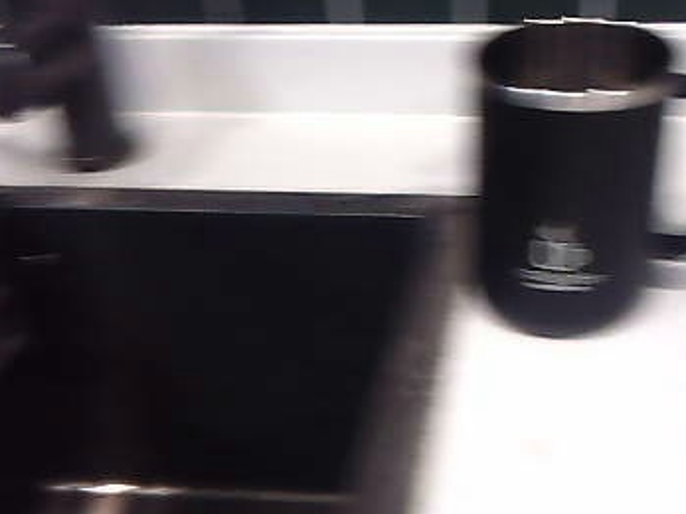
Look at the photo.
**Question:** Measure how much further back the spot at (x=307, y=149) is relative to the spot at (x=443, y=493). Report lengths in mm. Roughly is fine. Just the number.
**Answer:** 251

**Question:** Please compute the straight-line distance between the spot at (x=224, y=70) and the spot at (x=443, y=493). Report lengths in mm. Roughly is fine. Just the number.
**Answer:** 371

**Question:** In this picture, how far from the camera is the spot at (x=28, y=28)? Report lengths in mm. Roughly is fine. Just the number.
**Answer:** 505

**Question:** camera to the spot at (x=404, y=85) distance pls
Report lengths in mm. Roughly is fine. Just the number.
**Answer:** 576

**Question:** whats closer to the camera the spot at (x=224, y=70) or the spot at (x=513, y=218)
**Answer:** spot at (x=513, y=218)

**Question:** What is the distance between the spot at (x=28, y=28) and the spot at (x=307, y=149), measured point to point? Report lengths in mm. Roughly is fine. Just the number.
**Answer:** 157

